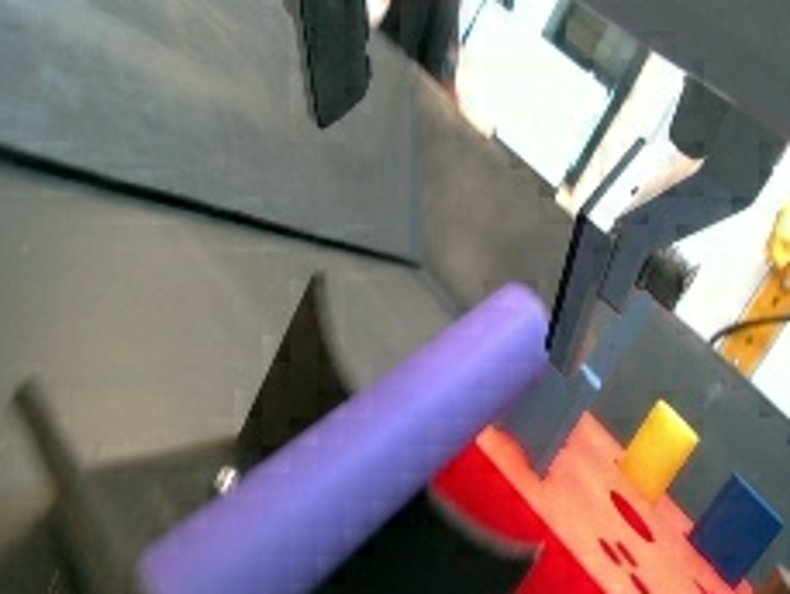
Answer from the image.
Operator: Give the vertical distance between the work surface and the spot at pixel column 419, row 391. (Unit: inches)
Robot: It's 3.3 inches up.
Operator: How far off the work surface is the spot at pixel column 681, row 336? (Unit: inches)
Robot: It's 5.2 inches up.
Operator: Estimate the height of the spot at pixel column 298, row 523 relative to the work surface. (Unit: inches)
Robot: It's 2.1 inches up.
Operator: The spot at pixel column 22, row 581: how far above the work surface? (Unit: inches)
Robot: Its height is 0.0 inches.
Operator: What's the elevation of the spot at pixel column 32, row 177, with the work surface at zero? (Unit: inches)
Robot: It's 0.0 inches up.
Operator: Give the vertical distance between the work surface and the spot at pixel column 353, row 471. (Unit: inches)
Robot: It's 2.5 inches up.
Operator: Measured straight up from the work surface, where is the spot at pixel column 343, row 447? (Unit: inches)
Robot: Its height is 2.6 inches.
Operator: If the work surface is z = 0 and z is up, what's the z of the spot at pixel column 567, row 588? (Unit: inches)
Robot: Its height is 1.4 inches.
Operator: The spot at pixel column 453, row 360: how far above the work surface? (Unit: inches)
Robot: It's 3.7 inches up.
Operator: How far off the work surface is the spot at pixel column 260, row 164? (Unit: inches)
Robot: Its height is 1.2 inches.
